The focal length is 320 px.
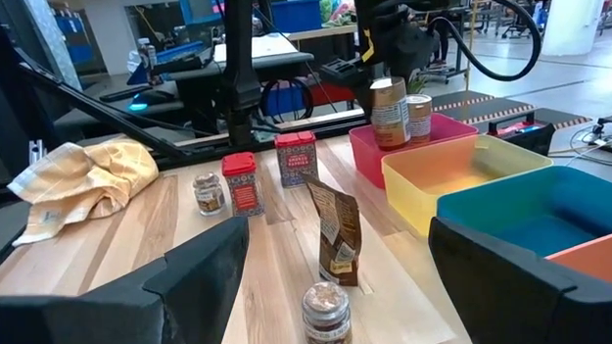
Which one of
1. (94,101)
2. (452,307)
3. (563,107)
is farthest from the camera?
(563,107)

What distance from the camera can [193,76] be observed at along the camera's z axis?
101.6cm

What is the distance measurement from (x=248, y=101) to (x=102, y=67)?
5422 millimetres

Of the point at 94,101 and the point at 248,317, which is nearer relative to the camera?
the point at 248,317

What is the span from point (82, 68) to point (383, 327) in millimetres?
5981

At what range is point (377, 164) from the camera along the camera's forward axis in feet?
1.64

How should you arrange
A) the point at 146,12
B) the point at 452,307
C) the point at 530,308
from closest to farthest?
the point at 530,308, the point at 452,307, the point at 146,12

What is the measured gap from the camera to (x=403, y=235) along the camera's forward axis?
0.40 metres

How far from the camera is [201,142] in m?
0.78

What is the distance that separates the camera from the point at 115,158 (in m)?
0.57

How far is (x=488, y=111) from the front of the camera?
3.62 metres

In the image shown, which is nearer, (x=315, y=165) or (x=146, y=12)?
(x=315, y=165)

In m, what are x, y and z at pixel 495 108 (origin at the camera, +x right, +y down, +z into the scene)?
(2.243, -0.750, 3.690)

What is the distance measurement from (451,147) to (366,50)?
0.672ft

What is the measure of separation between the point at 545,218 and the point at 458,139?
0.16 metres

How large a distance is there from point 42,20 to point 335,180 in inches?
163.69

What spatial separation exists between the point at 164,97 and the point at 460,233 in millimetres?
1079

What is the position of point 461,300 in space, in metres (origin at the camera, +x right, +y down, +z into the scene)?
(0.044, 0.036, 0.087)

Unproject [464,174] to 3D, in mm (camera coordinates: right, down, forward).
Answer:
(264, 5, 521)

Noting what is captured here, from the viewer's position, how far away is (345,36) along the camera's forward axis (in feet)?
11.12

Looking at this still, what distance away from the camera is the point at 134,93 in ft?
3.88

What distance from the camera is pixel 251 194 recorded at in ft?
1.51

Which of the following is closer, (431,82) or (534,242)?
(534,242)
